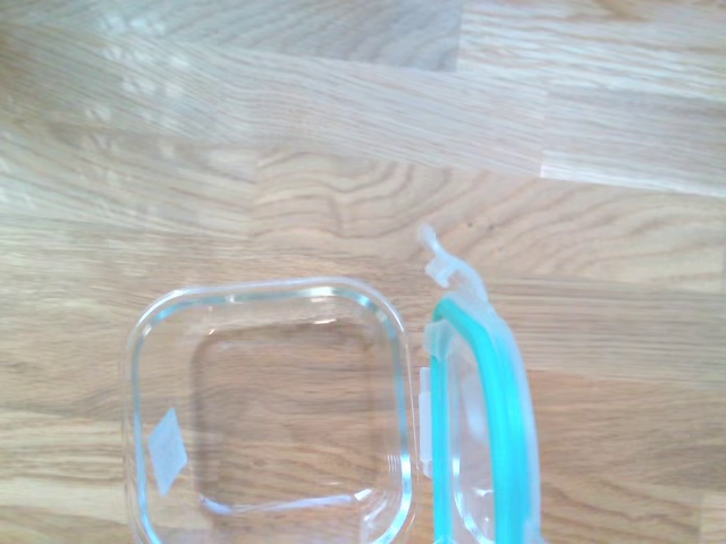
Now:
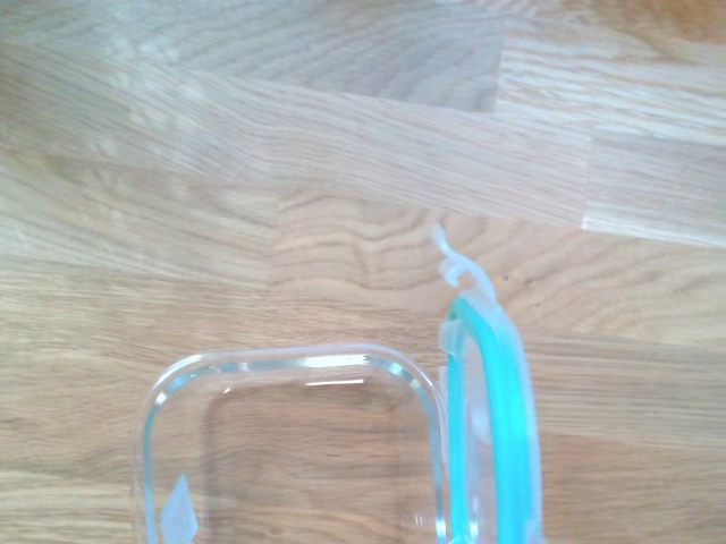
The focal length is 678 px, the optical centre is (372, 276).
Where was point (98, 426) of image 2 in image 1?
[96, 368]
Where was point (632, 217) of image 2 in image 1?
[588, 164]
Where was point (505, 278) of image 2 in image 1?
[469, 225]
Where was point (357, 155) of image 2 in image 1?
[330, 115]
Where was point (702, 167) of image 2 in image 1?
[654, 116]
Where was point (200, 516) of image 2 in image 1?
[189, 449]
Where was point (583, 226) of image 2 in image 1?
[542, 174]
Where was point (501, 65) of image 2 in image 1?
[462, 27]
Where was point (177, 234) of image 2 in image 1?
[166, 191]
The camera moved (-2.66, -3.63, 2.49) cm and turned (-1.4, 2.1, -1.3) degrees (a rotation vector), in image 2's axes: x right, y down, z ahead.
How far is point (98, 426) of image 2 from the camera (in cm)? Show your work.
Match in image 1: (96, 368)
Lens distortion: small
Corrected for the turn = (96, 368) rotated by (1.4, -2.1, 1.3) degrees = (66, 346)
Shift in y = 346 - 426 = -80 px
Pixels from centre = 346 - 276 = 70 px
Depth = (focal length * move down - pixels from centre * move ahead) / shift = (678 * (-3.63) - 70 * 2.49) / (-80) = (-2461.14 - 174.3) / (-80) = -2635.44 / (-80) = 32.9 cm
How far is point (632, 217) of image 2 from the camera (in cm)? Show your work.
Match in image 1: (588, 164)
Lens distortion: small
Corrected for the turn = (588, 164) rotated by (1.4, -2.1, 1.3) degrees = (564, 153)
Shift in x = 564 - 632 = -68 px
Pixels from centre = 564 - 372 = 192 px
Depth = (focal length * move right - pixels from centre * move ahead) / shift = (678 * (-2.66) - 192 * 2.49) / (-68) = (-1803.48 - 478.08) / (-68) = -2281.56 / (-68) = 33.6 cm
